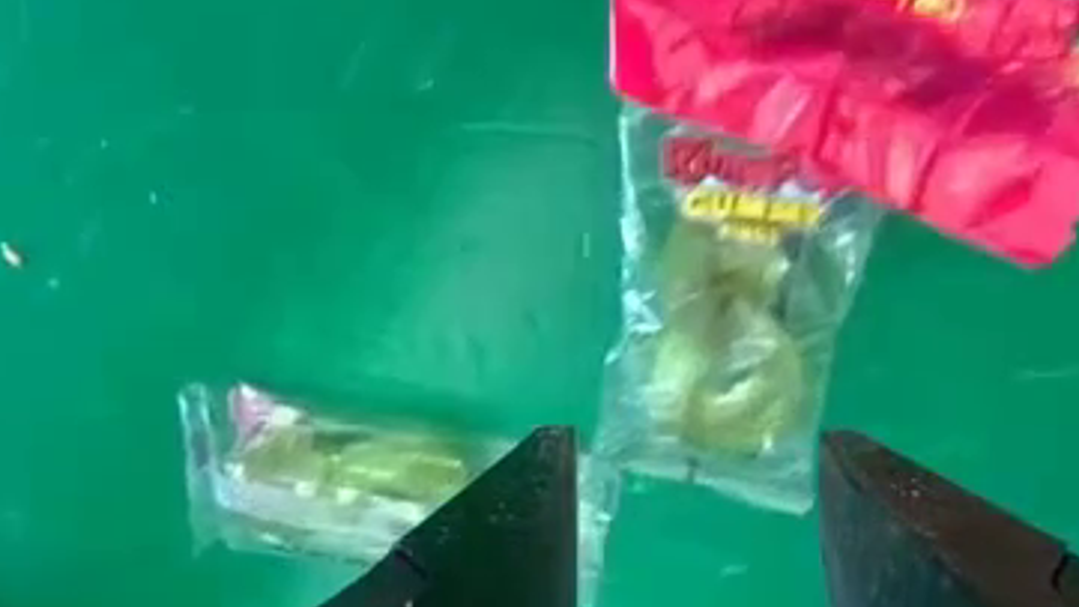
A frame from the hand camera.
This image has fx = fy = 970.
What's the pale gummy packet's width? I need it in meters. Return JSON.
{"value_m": 0.034}
